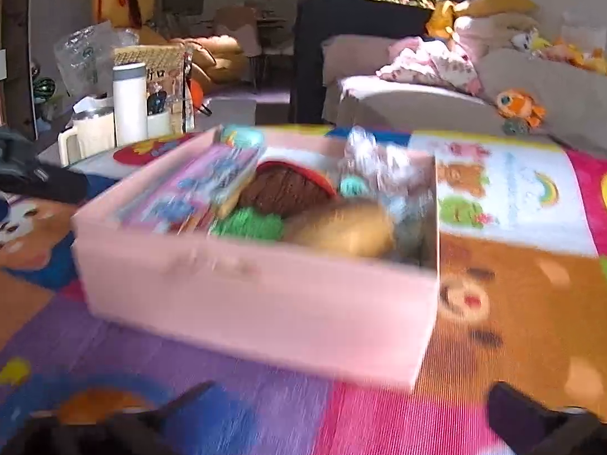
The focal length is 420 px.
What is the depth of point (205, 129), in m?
1.001
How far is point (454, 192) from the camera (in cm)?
39.5
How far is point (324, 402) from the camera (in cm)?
19.7
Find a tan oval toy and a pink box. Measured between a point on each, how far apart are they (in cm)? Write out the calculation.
Tan oval toy: pixel (357, 228), depth ≈ 19.8 cm
Pink box: pixel (288, 305), depth ≈ 18.9 cm
Offset across the image ≈ 4.8 cm
Depth offset = 19.8 − 18.9 = 0.9 cm
Distance = √(offset across the image² + depth offset²) = √(4.8² + 0.9²) = 4.9 cm
